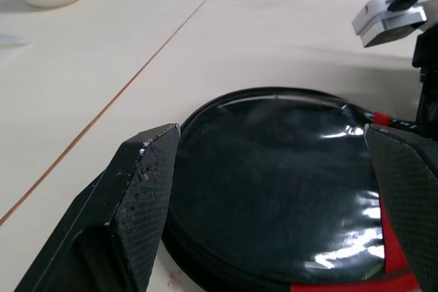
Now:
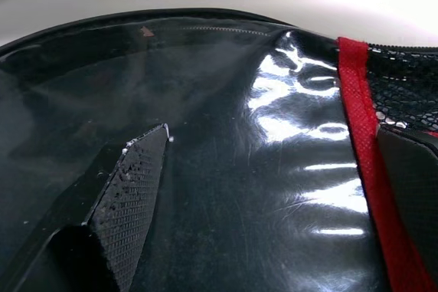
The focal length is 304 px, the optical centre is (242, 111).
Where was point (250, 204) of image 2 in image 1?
[329, 193]
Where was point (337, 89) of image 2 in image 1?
hidden
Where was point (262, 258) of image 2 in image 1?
[331, 215]
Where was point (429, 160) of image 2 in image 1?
on the gripper
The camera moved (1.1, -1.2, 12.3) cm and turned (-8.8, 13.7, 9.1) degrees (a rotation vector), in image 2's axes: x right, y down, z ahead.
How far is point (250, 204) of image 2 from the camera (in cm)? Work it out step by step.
Same point in image 1: (329, 193)
Lens distortion: small
Corrected for the turn = (329, 193) rotated by (8.8, -13.7, -9.1) degrees = (260, 134)
Shift in y = 134 - 204 = -70 px
Pixels from centre = 134 - 111 = 23 px
Depth = (focal length * move down - pixels from centre * move ahead) / shift = (304 * (-1.2) - 23 * 12.3) / (-70) = (-364.8 - 282.9) / (-70) = -647.7 / (-70) = 9.3 cm
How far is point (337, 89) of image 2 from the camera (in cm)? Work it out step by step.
Same point in image 1: hidden, so can't triangulate
Depth: about 12.0 cm
